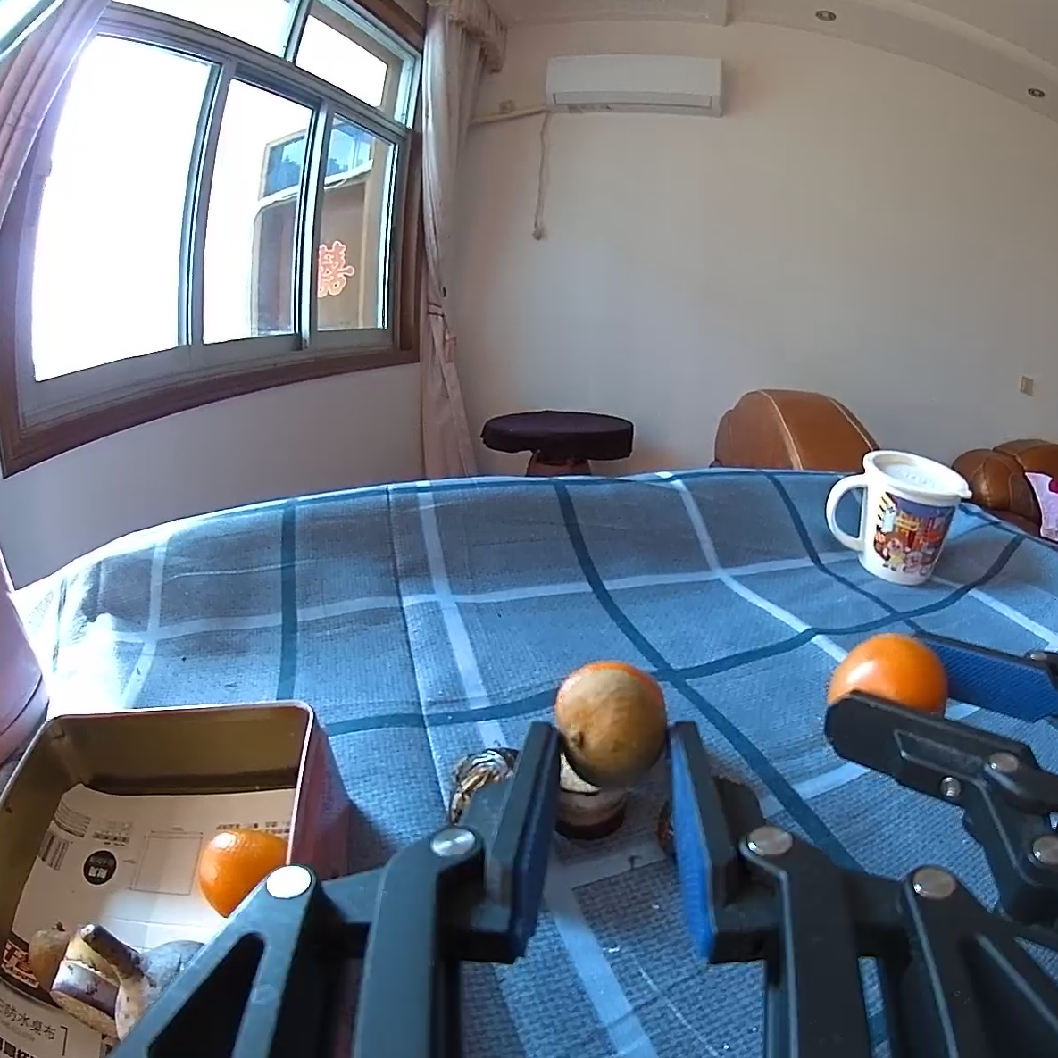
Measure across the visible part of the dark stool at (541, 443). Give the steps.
Physical size ≈ 57.8 cm
Opposite edges: (483, 443), (633, 443)
Apparent size = 633 − 483 = 150 px
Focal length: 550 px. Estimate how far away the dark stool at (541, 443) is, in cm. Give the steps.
Distance from the camera = focal length × physical size / apparent size = 550 × 57.8 / 150 = 211.9 cm
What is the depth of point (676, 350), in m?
2.29
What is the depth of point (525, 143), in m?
1.86
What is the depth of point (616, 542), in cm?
40.9
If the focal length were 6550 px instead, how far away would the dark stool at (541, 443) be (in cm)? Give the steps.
Distance from the camera = focal length × physical size / apparent size = 6550 × 57.8 / 150 = 2523.9 cm
